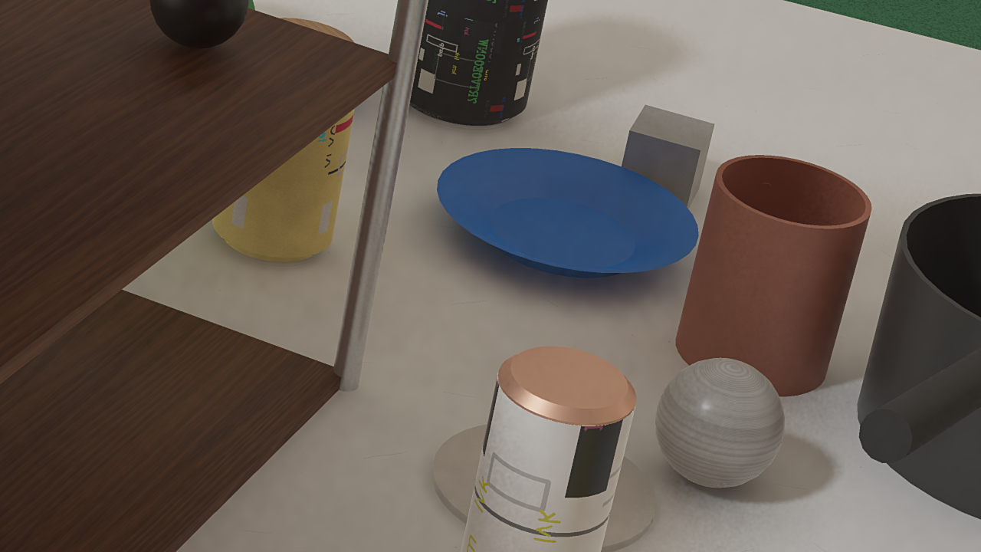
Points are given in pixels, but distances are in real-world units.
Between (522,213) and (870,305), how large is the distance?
0.191 metres

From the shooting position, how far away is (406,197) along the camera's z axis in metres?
1.389

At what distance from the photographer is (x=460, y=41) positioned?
1.455m

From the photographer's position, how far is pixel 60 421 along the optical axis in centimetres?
111.9

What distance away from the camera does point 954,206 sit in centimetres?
128.2

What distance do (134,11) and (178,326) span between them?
0.164m

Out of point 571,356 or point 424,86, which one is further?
point 424,86

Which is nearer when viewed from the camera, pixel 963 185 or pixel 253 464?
pixel 253 464

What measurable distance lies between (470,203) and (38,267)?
1.604ft

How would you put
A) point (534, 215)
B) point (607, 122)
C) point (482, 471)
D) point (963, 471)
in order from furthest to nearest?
point (607, 122) → point (534, 215) → point (963, 471) → point (482, 471)

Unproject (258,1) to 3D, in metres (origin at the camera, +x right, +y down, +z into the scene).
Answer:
(-0.142, -0.169, 1.592)

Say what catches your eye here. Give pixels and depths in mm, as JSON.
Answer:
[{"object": "mug", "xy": [774, 269], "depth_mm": 1235}, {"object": "block", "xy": [669, 150], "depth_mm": 1417}]

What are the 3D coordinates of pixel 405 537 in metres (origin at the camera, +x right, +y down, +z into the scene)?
(-0.036, 0.111, 1.100)

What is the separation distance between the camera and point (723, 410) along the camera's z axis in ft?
3.762

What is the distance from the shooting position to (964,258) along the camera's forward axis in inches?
51.31

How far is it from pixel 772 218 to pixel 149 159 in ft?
1.147

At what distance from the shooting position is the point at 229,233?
4.239ft

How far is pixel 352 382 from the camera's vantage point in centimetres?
119.7
